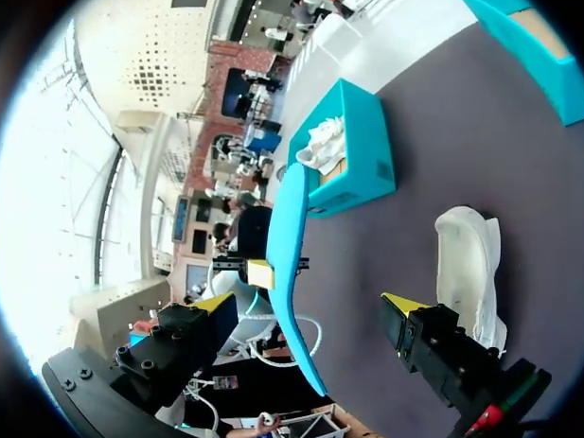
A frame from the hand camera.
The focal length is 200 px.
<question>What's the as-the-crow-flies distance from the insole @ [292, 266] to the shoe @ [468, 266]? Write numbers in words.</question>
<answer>twenty-three centimetres</answer>
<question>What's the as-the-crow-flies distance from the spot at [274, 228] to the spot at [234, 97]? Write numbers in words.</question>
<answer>six hundred eighty centimetres</answer>
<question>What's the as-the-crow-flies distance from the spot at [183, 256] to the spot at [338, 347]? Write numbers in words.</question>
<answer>seven hundred nine centimetres</answer>
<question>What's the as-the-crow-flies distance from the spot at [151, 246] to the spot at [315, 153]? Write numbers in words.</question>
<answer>seven hundred seventy-six centimetres</answer>
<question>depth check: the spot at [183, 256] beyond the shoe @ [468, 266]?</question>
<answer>yes</answer>
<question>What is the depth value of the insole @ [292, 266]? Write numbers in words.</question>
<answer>fifteen centimetres</answer>
